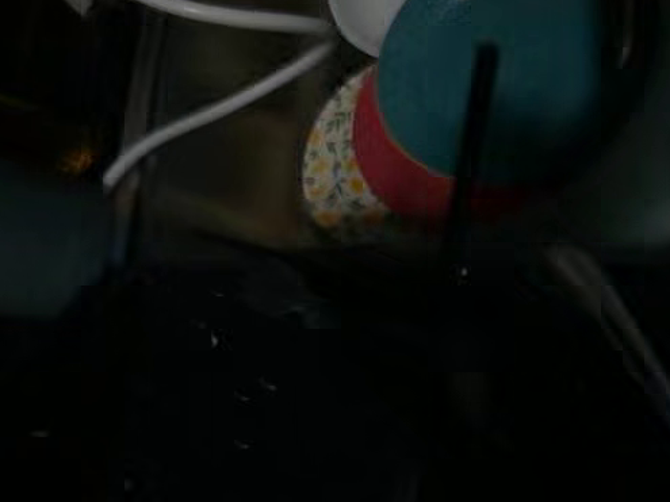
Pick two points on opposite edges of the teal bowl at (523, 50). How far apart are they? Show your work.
True span ~ 15.9 cm
Opposite edges: (381, 56), (601, 48)
Span in the image = sqrt((601 - 381)**2 + (56 - 48)**2) = 220 px
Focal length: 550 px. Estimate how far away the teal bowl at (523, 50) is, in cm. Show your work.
Distance from the camera = focal length * true span / span in the image = 550 * 15.9 / 220 = 39.8 cm
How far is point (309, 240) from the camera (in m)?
0.497
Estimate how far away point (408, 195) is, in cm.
41.9
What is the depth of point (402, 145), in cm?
43.3
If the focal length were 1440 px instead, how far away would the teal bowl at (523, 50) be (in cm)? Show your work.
Distance from the camera = focal length * true span / span in the image = 1440 * 15.9 / 220 = 104.1 cm
